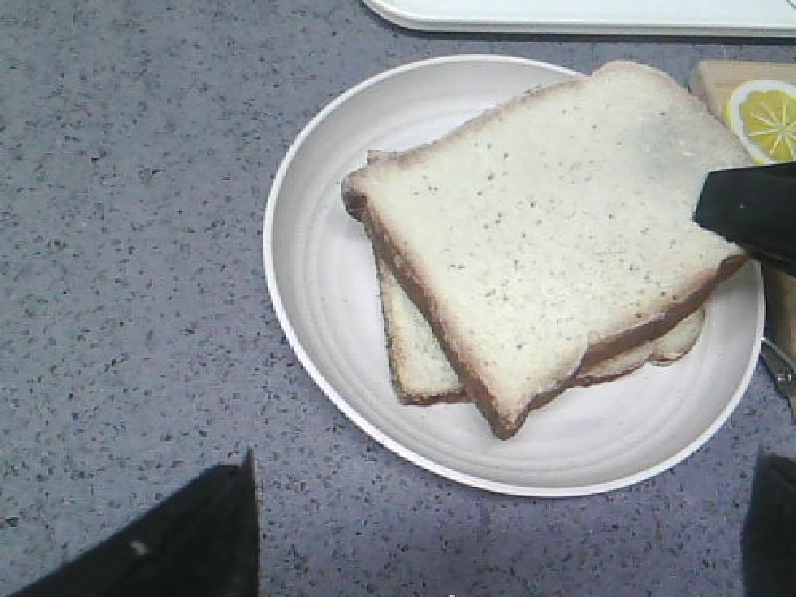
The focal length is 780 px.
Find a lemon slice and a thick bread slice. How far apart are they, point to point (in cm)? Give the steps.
Lemon slice: pixel (782, 125), depth ≈ 38.3 cm
Thick bread slice: pixel (538, 232), depth ≈ 28.0 cm
Offset in the image plane ≈ 14.0 cm
Depth offset = 38.3 − 28.0 = 10.3 cm
Distance = √(offset in the image plane² + depth offset²) = √(14.0² + 10.3²) = 17.4 cm
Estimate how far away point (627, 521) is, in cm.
29.0
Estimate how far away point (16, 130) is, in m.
0.31
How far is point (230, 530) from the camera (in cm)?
9.3
